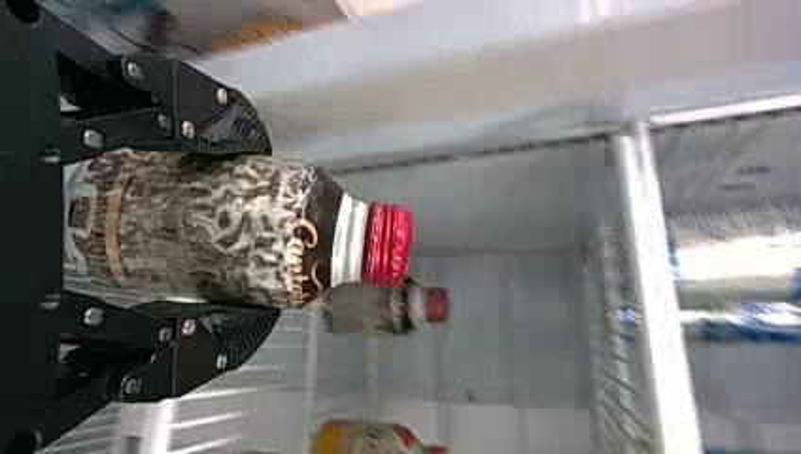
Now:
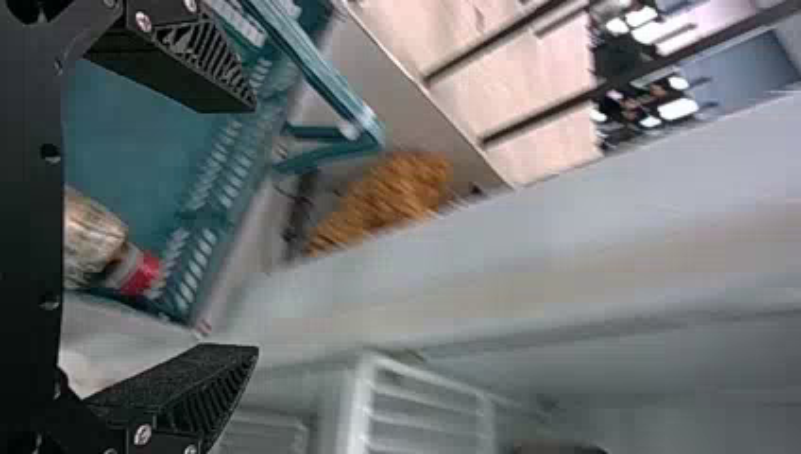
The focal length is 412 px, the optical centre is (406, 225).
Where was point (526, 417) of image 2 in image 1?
hidden
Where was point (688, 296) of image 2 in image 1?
[458, 131]
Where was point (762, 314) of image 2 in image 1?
[505, 154]
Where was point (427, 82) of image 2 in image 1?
out of view
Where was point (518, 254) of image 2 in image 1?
[333, 75]
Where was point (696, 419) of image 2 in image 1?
[483, 265]
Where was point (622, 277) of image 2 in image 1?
[409, 104]
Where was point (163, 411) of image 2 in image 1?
on the gripper
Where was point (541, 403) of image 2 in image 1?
hidden
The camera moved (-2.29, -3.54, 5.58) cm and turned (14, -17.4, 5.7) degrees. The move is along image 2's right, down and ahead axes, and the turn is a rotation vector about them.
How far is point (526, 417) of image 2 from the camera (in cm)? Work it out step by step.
Match in image 1: hidden, so can't triangulate
Estimated depth ≈ 45.9 cm
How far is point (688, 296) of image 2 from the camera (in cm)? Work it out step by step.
Match in image 1: (458, 131)
Lens distortion: small
Corrected for the turn = (458, 131) rotated by (-14, 17.4, -5.7) degrees = (586, 219)
Shift in x = 586 - 688 = -102 px
Pixels from centre = 586 - 406 = 180 px
Depth = (focal length × move right - pixels from centre × move ahead) / shift = (412 × (-2.29) - 180 × 5.58) / (-102) = (-943.48 - 1004.4) / (-102) = -1947.88 / (-102) = 19.1 cm
